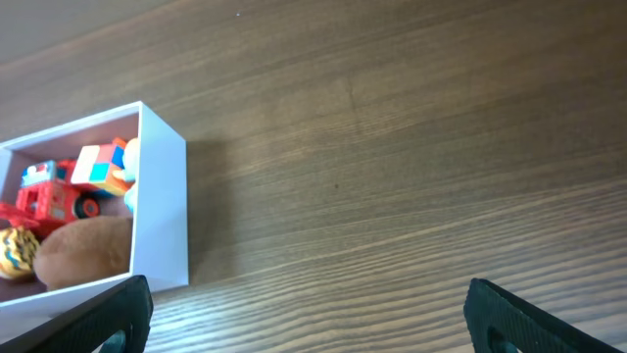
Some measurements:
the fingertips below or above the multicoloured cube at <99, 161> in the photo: below
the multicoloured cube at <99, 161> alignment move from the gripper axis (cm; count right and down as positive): [-25.7, 7.2]
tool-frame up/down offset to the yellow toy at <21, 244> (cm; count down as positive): 13.0
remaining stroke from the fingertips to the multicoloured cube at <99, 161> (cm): 28.0
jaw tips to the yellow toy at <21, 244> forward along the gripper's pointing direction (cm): 19.4
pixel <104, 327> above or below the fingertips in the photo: below
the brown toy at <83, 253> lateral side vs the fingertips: left
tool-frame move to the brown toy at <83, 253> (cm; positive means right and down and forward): [-22.0, 12.3, 17.1]
